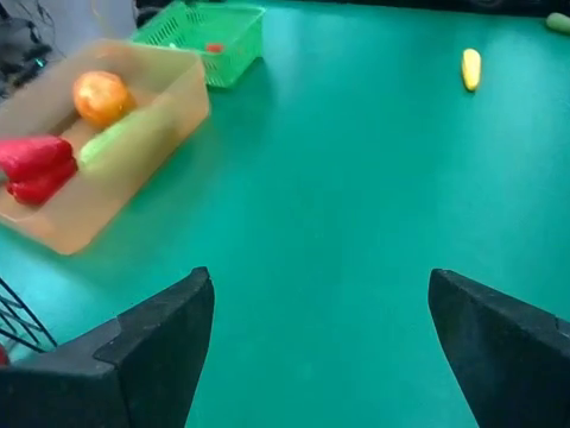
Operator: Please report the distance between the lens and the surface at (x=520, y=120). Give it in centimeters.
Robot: 37.5 centimeters
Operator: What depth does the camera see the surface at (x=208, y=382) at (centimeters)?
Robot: 26.9 centimeters
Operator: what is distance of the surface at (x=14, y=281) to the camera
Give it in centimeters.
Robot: 35.4 centimeters
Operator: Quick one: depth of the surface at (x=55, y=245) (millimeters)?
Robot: 343 millimeters
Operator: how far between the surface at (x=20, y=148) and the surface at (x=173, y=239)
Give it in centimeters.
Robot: 18.1 centimeters
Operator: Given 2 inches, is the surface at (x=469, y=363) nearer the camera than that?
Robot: No
